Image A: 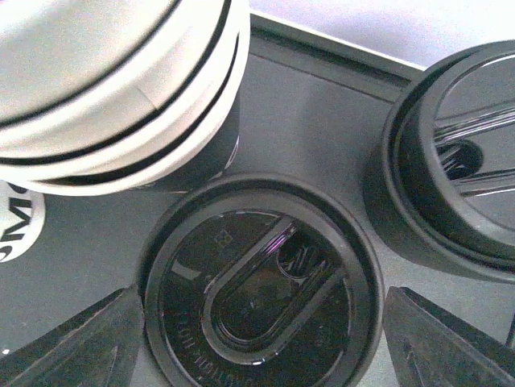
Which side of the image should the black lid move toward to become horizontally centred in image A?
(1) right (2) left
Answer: 2
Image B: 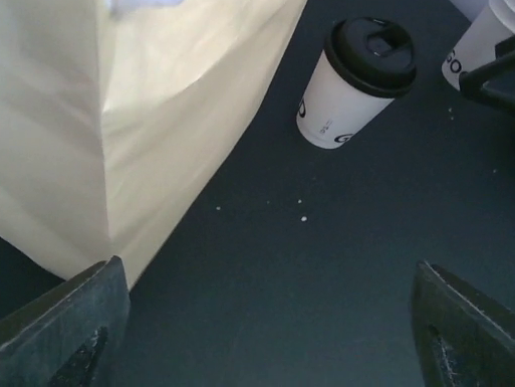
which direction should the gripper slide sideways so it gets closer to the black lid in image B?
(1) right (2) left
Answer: 1
